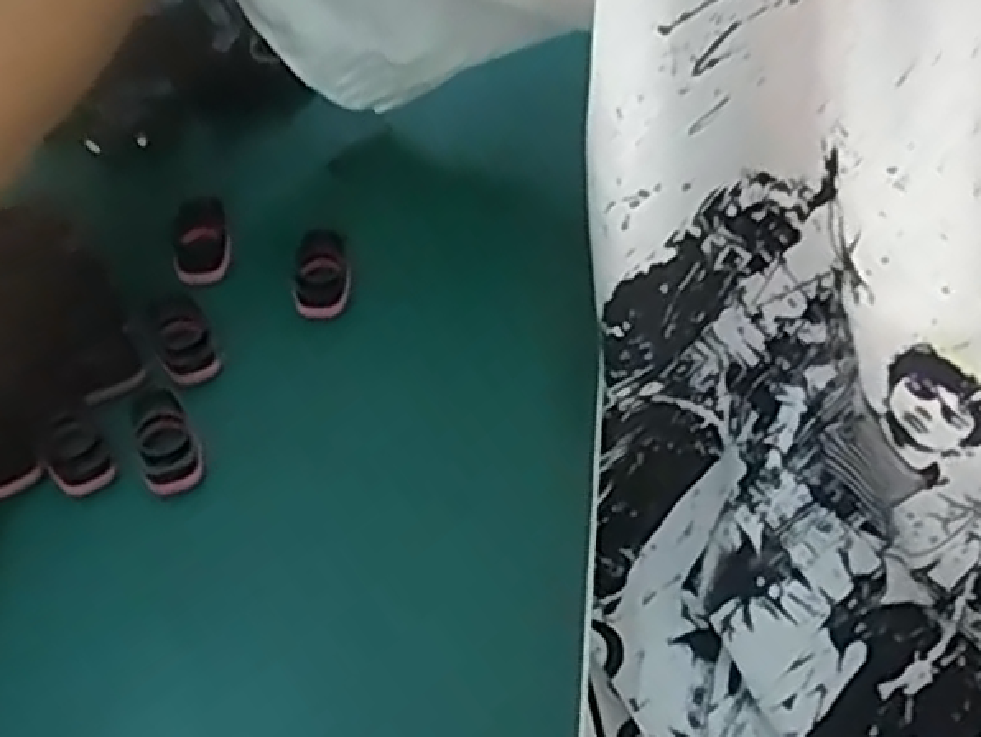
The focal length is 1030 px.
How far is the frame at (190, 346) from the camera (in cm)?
33.1
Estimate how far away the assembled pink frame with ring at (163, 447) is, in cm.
30.6
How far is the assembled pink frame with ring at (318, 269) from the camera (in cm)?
35.0
